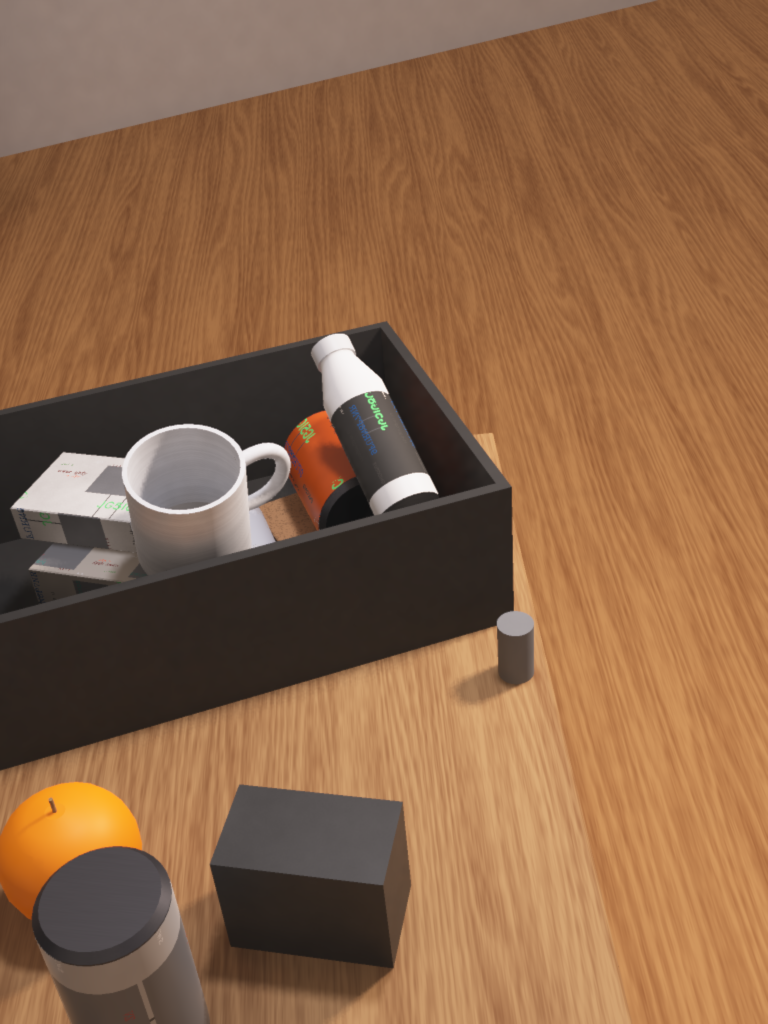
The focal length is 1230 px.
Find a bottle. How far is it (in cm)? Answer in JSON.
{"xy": [370, 429], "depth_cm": 84.4}
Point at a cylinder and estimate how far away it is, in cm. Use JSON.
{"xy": [515, 647], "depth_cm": 82.0}
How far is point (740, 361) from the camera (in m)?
2.338
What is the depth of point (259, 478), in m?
1.058
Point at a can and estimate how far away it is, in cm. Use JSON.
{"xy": [117, 941], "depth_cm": 55.9}
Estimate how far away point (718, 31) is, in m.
3.998
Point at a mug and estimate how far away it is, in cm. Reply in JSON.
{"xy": [193, 482], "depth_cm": 84.9}
